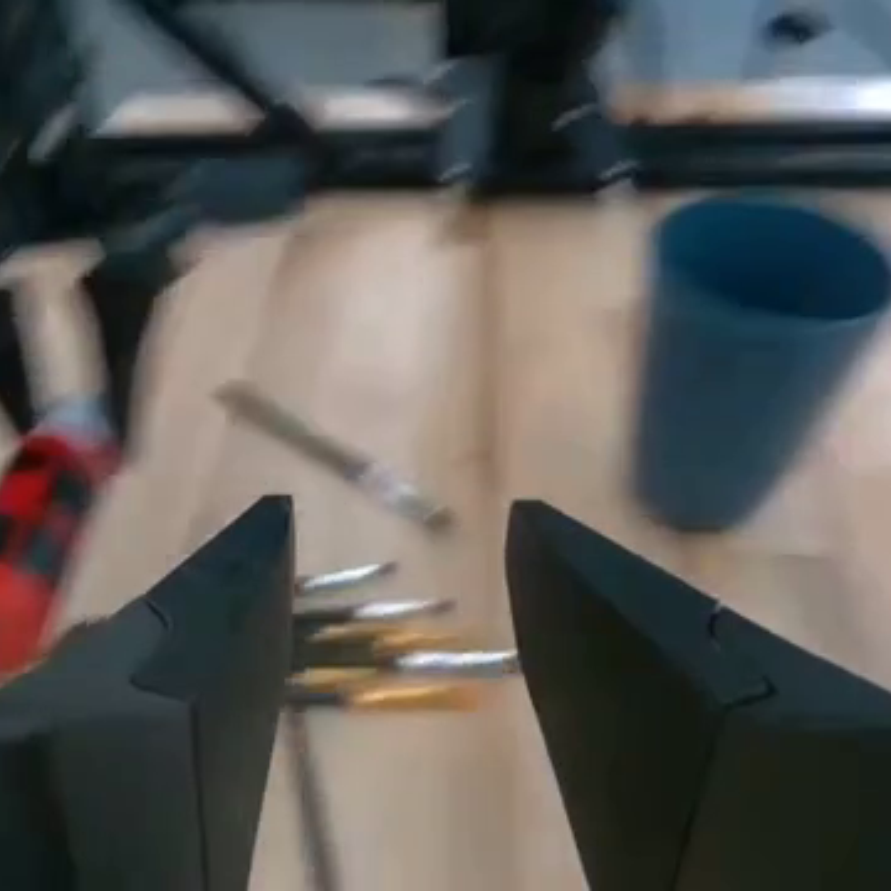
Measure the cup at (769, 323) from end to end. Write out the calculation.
Real span ≈ 12.1 cm
Edge pixels: (751, 510), (782, 202)
Apparent span = √((782 - 751)² + (510 - 202)²) = 310 px
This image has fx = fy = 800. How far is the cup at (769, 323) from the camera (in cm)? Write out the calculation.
Distance = focal length × real span / apparent span = 800 × 12.1 / 310 = 31.2 cm
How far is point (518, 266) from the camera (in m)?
0.498
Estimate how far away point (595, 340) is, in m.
0.442
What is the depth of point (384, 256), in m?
0.517
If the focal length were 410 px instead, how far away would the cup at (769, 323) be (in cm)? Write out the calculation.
Distance = focal length × real span / apparent span = 410 × 12.1 / 310 = 16.0 cm
